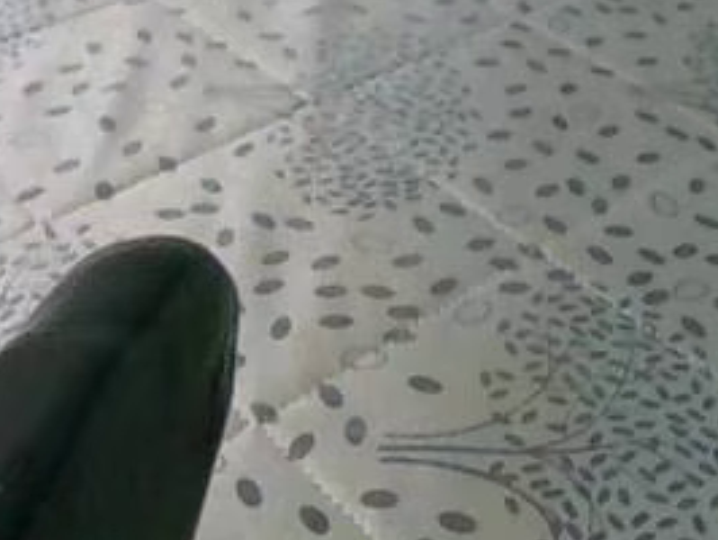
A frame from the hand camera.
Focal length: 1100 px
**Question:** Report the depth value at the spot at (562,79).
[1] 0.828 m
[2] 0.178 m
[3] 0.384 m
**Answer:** 3

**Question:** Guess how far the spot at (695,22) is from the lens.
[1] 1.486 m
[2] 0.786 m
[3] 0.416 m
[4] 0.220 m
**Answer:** 3

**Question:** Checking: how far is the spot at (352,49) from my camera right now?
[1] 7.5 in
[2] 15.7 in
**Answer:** 2

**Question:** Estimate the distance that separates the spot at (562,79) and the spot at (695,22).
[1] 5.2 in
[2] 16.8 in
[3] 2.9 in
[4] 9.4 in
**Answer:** 3

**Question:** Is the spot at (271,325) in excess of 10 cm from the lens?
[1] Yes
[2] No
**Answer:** 1

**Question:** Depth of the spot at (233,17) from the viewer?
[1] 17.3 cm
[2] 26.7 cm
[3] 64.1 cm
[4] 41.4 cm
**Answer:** 4

